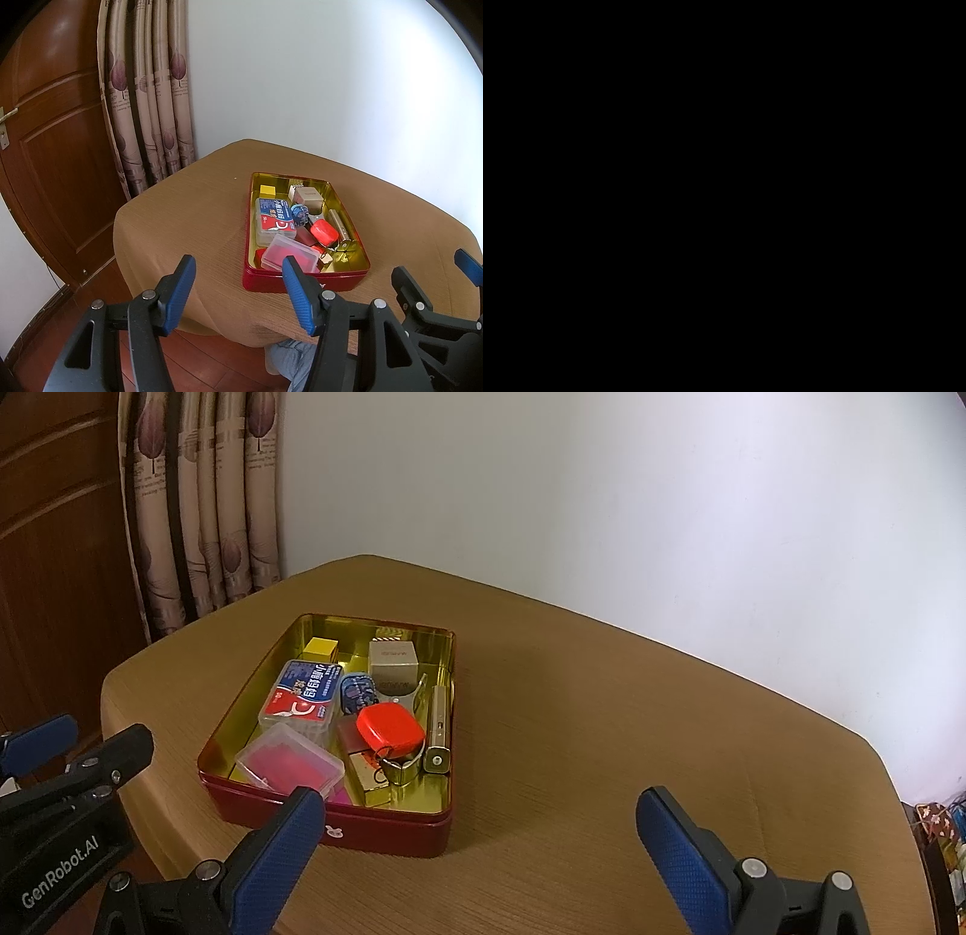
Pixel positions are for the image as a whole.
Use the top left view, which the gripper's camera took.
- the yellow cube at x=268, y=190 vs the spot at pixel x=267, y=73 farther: the spot at pixel x=267, y=73
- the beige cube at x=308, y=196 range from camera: 33.6 centimeters
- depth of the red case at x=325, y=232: 27.0 centimeters
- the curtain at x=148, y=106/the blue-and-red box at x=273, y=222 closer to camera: the blue-and-red box
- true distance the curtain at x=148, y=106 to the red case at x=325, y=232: 81.6 centimeters
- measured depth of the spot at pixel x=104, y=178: 68.3 centimeters
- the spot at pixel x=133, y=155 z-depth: 68.3 centimeters
